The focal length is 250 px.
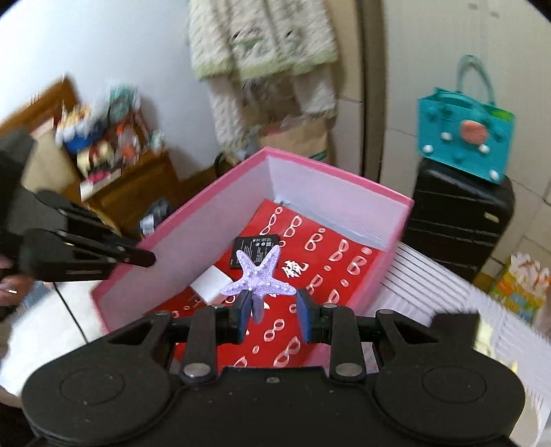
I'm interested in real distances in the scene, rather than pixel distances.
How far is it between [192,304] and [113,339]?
9.84 inches

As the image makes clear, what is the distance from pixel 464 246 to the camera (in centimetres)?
68.3

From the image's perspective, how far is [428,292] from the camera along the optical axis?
0.904 feet

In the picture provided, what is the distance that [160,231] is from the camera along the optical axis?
0.27 m

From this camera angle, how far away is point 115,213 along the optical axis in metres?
1.04

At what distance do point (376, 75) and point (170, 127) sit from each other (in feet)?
3.69

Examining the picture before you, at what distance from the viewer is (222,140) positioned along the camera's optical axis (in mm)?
982

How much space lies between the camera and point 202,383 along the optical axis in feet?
0.17

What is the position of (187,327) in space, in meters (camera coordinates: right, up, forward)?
(-0.029, -0.031, 0.081)

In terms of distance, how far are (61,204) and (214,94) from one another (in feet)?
2.74

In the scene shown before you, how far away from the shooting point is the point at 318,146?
44.28 inches

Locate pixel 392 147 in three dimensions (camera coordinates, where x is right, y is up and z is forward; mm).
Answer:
(490, 372, 920)

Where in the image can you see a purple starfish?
[260, 273]

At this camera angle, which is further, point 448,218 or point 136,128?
point 136,128

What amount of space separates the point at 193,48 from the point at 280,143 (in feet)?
1.80

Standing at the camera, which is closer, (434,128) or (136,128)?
(434,128)

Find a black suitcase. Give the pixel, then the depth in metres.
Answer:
(458, 217), 0.647 metres

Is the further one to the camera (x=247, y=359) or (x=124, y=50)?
(x=124, y=50)

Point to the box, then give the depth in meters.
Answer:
[179,220], 0.282 meters

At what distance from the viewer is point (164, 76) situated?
1.10m
